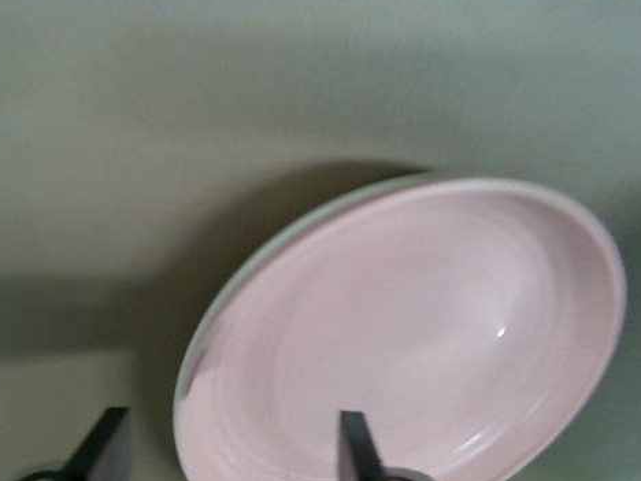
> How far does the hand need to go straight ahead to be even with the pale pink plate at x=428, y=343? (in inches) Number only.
2.9
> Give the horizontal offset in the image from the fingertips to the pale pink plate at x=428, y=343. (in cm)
8.1 right
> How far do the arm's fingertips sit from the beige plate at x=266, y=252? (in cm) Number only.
6.6
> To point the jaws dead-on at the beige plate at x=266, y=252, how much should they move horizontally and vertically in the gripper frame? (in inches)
0.4 right / 2.4 up
